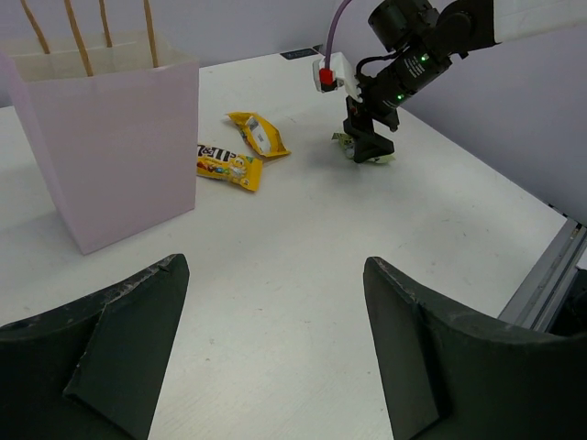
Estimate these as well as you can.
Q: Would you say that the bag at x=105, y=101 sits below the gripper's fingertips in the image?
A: No.
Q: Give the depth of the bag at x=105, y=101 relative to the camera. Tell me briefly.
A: It's 313 millimeters away.
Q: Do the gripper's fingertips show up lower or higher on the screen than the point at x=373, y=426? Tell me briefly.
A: In the picture, the gripper's fingertips appear higher than the point at x=373, y=426.
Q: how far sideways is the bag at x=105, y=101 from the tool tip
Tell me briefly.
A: 155 millimeters to the left.
